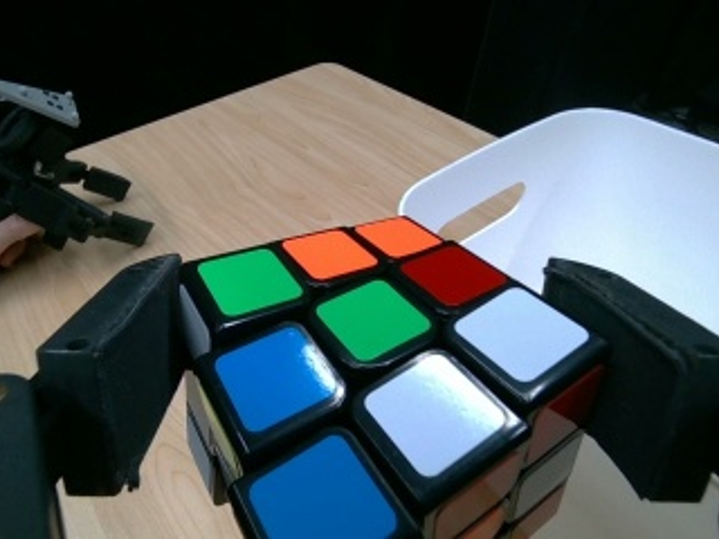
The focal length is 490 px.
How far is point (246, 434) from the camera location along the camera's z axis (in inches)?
2.58

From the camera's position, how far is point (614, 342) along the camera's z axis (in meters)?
0.081

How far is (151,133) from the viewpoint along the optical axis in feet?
1.860

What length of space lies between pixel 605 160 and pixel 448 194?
4.74 inches

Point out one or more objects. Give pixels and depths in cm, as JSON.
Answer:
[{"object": "colourful cube", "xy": [374, 371], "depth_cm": 7.6}]

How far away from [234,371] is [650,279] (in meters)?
0.324

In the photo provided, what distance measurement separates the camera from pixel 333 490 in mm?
61

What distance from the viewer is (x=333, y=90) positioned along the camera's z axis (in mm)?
648

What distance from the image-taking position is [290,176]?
0.506 metres

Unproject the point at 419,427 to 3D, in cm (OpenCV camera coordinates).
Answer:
(0.8, 2.2, 6.8)

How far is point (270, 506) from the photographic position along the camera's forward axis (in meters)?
0.059

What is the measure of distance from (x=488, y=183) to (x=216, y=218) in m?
0.269

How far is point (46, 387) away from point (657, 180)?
326 millimetres

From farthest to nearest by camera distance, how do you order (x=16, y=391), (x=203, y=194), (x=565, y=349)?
(x=203, y=194) > (x=565, y=349) > (x=16, y=391)

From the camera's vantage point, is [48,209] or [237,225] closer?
[48,209]

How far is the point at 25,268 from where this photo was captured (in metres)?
0.401

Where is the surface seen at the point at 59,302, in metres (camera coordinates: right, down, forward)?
(-0.243, 0.026, 0.375)

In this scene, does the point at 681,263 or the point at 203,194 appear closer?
the point at 681,263
